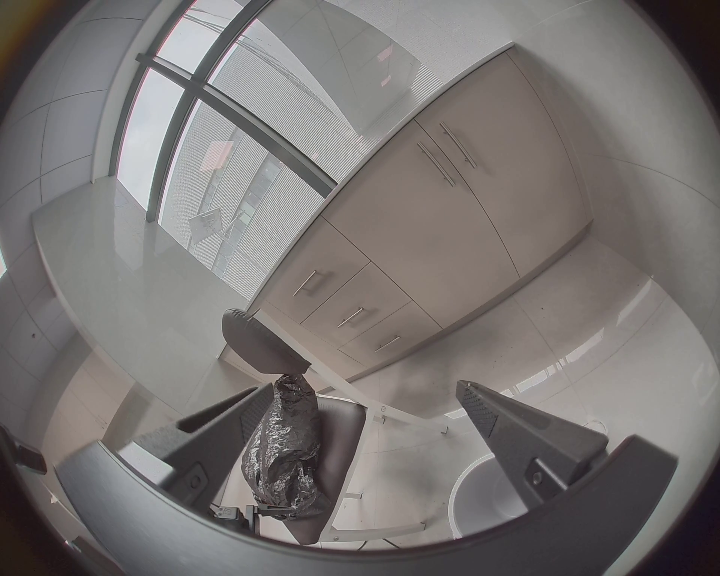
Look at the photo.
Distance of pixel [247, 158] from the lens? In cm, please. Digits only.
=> 86.3
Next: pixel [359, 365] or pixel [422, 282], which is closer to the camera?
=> pixel [422, 282]
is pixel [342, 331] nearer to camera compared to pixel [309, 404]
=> Nope
